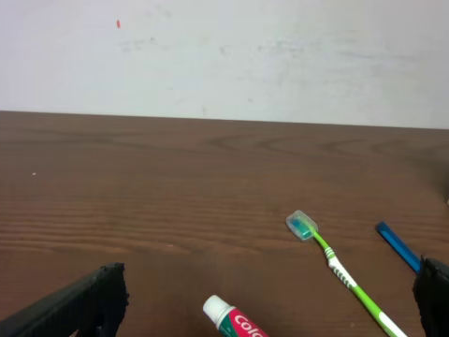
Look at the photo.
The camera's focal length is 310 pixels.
**Question:** gripper needs to avoid the toothbrush at 303,227 — move left or right?
**Answer:** Left.

**Question:** Against the red-and-teal toothpaste tube at 235,318, is the toothbrush at 303,227 nearer to or farther from the camera? Reply closer or farther.
**Answer:** Farther.

**Question:** Is the red-and-teal toothpaste tube at 235,318 on the left-hand side of the gripper? Return a boolean.
**Answer:** True

**Question:** Considering only the image's vertical axis, to reach the red-and-teal toothpaste tube at 235,318, which way does the toothbrush at 303,227 need to move?
**Answer:** Down.

